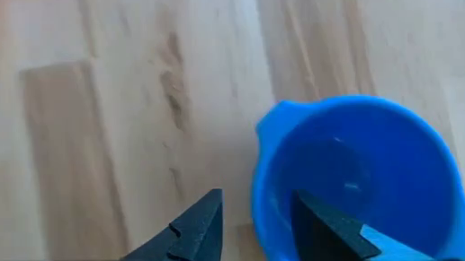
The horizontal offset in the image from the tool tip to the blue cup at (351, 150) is 1.9 inches right.
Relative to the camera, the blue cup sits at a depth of 5.6 inches.
